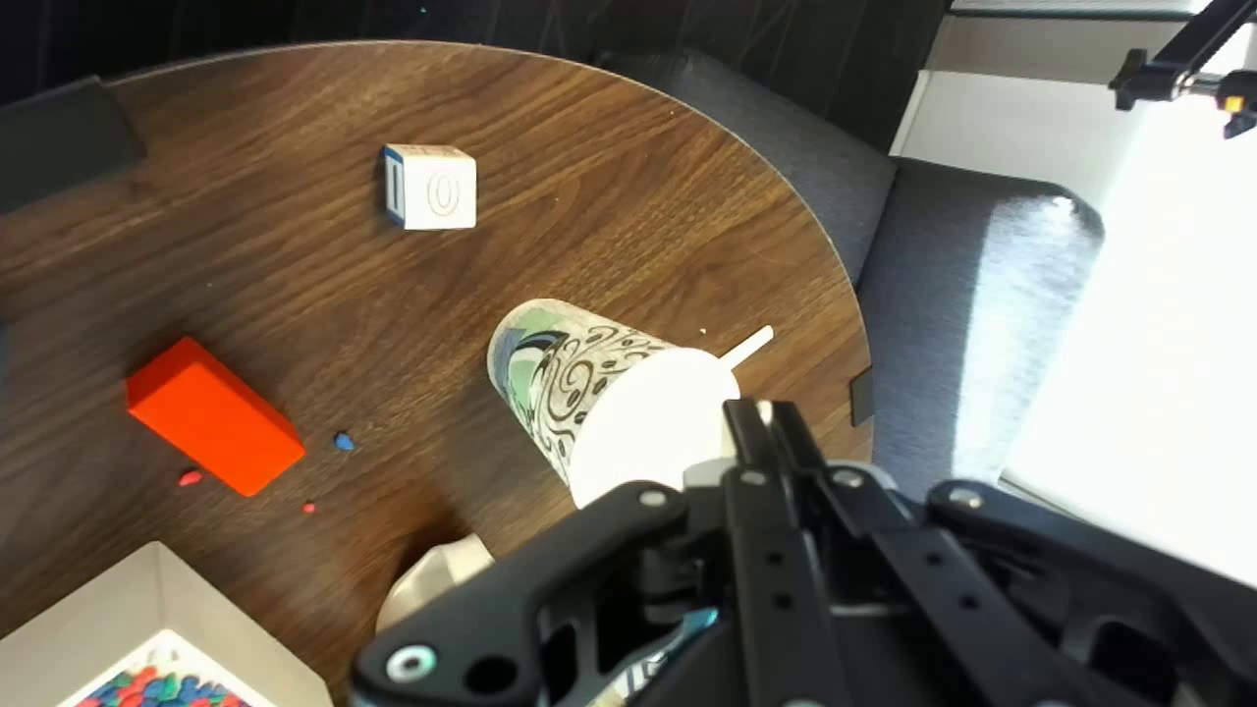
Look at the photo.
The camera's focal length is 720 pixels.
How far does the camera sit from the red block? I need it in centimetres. 27.8
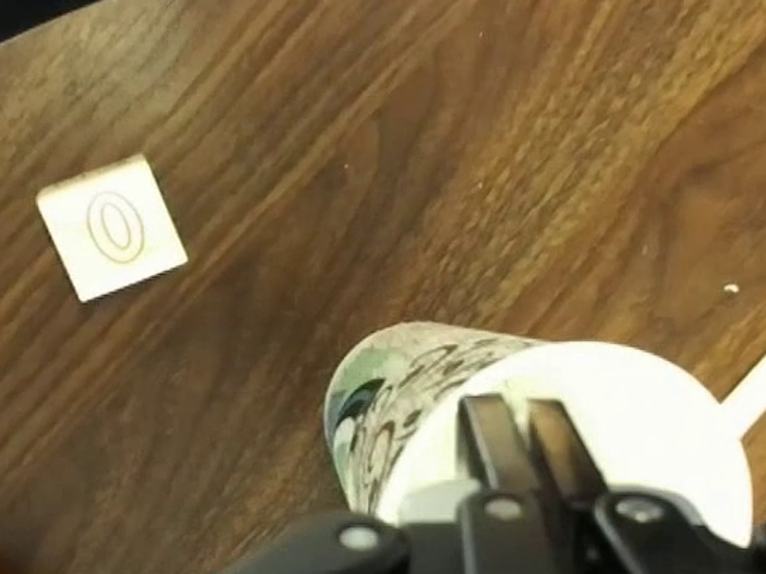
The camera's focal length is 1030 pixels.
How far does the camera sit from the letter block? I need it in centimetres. 27.5
